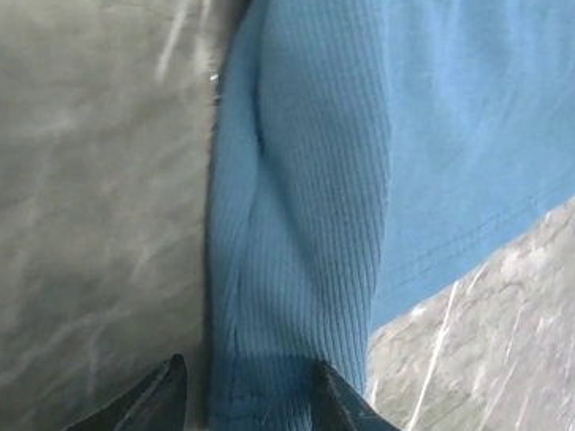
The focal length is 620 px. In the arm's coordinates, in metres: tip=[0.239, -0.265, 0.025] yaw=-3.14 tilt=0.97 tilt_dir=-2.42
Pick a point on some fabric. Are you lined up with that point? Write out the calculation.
Fabric: at (436, 76)
Going straight down, the gripper lands at: (219, 364)
Gap right in the picture ≈ 0.073 m
Gap up in the picture ≈ 0.070 m
Picture right, in the arm's axes = (cos(yaw), sin(yaw)) = (cos(-3.14), sin(-3.14)) = (-1.000, -0.002)
Picture up, in the arm's axes = (-sin(yaw), cos(yaw)) = (0.002, -1.000)
Move = gap right * picture right + gap up * picture up = 0.073 * (-1.000, -0.002) + 0.070 * (0.002, -1.000) = (-0.073, -0.070) m
Goal = tip + move = (0.239, -0.265) + (-0.073, -0.070) = (0.166, -0.335) m
Distance to move = sqrt((-0.073)^2 + (-0.070)^2) = 0.101 m
Lined up (within 0.02 m)? 0.101 >= 0.02, so no
